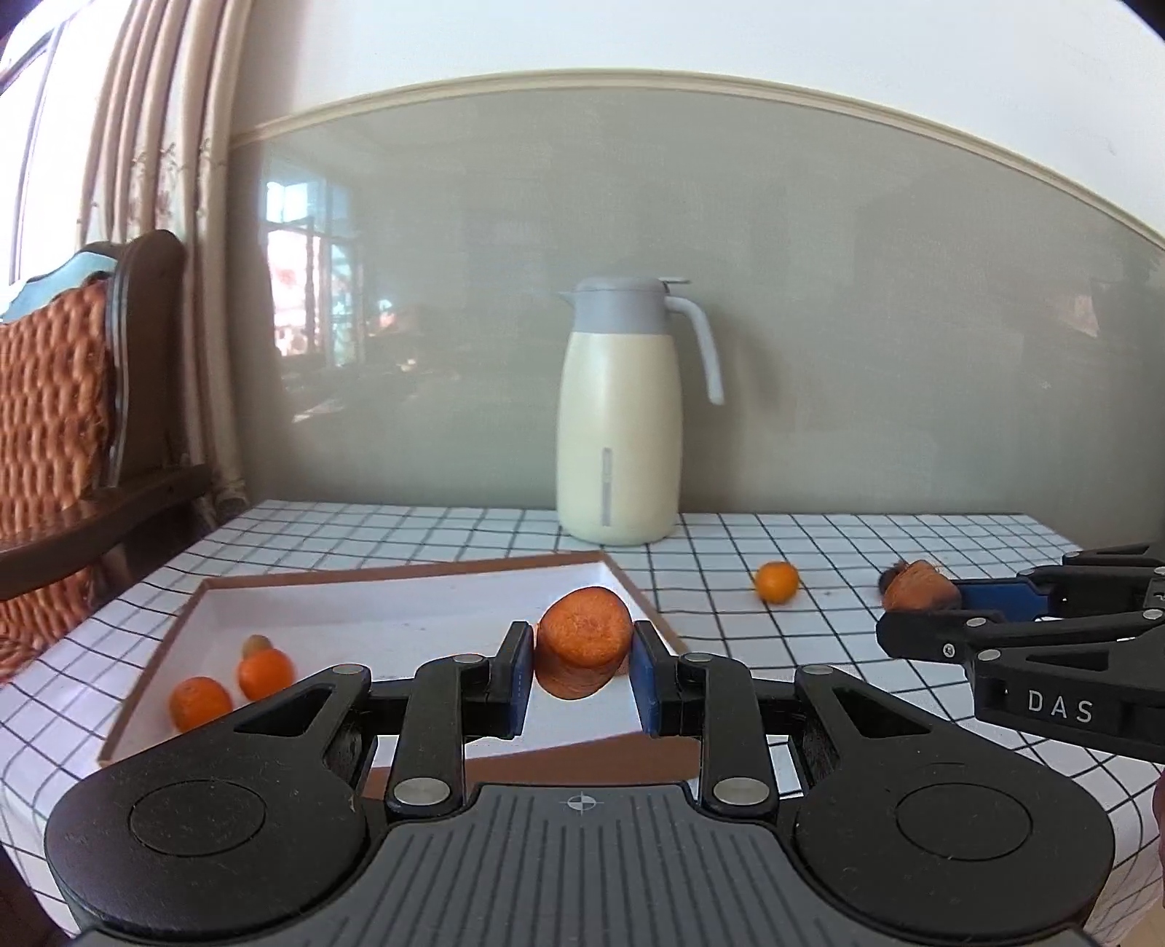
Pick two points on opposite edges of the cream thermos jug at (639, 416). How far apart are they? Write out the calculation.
Actual size ~ 27.1 cm
Endpoints: (635, 545), (645, 278)
Apparent size = sqrt((645 - 635)**2 + (545 - 278)**2) = 267 px
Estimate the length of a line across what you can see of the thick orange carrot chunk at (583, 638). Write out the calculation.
Actual size ~ 3.1 cm
Endpoints: (580, 699), (587, 587)
Apparent size = sqrt((587 - 580)**2 + (699 - 587)**2) = 112 px
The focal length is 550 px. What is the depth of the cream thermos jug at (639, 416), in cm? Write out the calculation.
Distance from the camera = focal length * actual size / apparent size = 550 * 27.1 / 267 = 55.8 cm
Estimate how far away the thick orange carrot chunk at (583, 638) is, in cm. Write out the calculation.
Distance from the camera = focal length * actual size / apparent size = 550 * 3.1 / 112 = 15.2 cm
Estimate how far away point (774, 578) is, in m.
0.438
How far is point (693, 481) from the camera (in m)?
0.687
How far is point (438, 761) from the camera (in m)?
0.067
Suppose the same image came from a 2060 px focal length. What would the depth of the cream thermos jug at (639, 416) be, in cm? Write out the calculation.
Distance from the camera = focal length * actual size / apparent size = 2060 * 27.1 / 267 = 209.1 cm
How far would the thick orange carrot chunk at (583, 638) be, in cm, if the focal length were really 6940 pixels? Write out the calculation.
Distance from the camera = focal length * actual size / apparent size = 6940 * 3.1 / 112 = 192.1 cm
